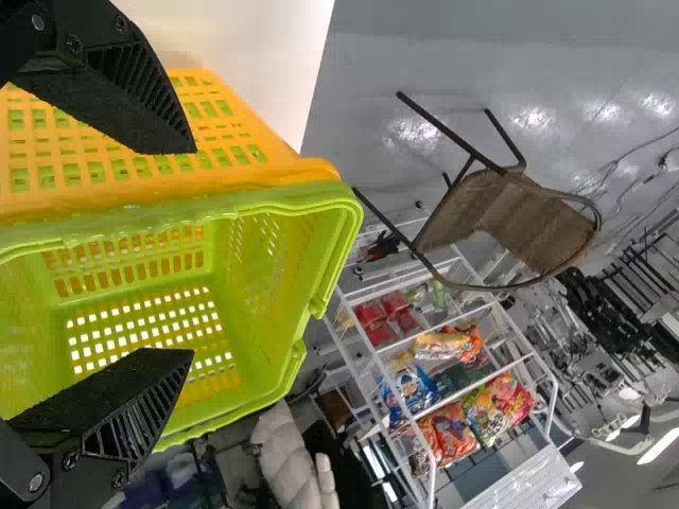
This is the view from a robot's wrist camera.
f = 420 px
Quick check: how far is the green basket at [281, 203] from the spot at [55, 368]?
~37 cm
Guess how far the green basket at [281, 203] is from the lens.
~23 cm
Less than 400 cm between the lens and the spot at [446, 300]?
yes
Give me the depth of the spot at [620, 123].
~268 cm
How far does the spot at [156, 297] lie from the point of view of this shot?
~52 cm
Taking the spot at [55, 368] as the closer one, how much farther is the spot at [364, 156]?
~131 cm
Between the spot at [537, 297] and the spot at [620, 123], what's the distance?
~170 cm
